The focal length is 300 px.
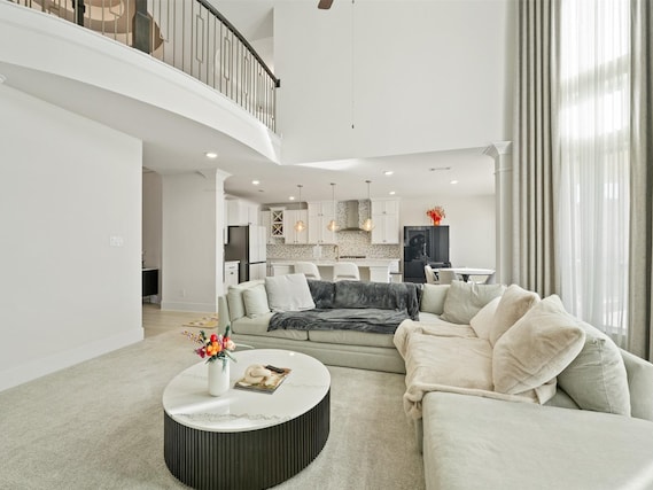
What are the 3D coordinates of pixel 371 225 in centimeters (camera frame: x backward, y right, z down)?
(-740, 108, -47)

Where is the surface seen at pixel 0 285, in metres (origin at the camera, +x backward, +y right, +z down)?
(-2.55, -2.79, 0.34)

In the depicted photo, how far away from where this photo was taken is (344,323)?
10.0 feet

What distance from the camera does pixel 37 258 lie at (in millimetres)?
2827

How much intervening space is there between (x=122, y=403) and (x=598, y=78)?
17.6 ft

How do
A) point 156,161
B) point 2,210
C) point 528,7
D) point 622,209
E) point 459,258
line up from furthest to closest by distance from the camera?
1. point 459,258
2. point 156,161
3. point 528,7
4. point 622,209
5. point 2,210

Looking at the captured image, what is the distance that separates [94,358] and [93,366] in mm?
281

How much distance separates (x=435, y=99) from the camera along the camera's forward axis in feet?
14.0

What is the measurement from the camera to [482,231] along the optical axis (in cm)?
785

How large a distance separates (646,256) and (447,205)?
17.5 ft

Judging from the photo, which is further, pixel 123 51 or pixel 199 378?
pixel 123 51

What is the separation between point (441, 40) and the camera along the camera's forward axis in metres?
4.23

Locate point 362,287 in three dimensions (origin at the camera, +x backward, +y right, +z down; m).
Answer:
(-3.80, 0.44, 0.53)

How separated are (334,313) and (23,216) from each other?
308 cm

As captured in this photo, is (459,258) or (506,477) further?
(459,258)

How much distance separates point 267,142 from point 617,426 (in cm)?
447

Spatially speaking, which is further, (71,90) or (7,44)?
(71,90)

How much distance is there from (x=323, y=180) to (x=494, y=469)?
17.9ft

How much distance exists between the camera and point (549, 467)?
3.46 ft

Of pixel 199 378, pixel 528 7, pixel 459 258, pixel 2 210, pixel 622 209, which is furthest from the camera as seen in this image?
pixel 459 258

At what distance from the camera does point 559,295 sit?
11.8 ft

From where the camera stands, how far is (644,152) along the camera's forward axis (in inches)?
110

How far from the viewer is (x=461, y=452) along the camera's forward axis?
3.69 ft
